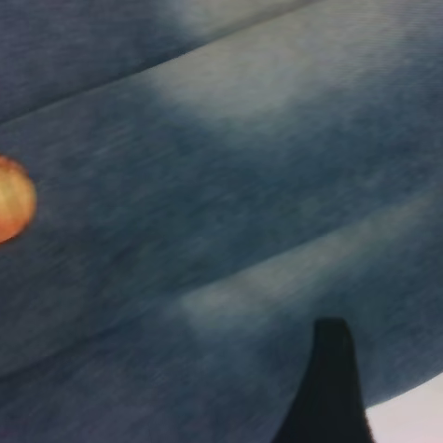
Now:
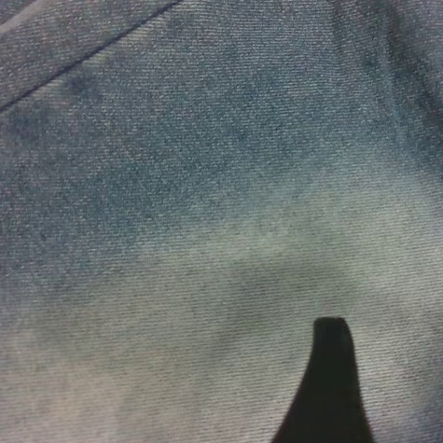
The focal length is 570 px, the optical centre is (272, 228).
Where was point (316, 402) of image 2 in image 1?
on the gripper
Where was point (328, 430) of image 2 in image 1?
on the gripper
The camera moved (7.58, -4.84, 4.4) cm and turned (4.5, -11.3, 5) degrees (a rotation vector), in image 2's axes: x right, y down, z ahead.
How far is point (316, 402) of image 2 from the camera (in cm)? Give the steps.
Same point in image 1: it moves with the camera, so can't triangulate
Estimated depth: about 9.2 cm
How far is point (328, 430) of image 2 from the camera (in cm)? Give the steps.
Same point in image 1: it moves with the camera, so can't triangulate
Estimated depth: about 8.4 cm
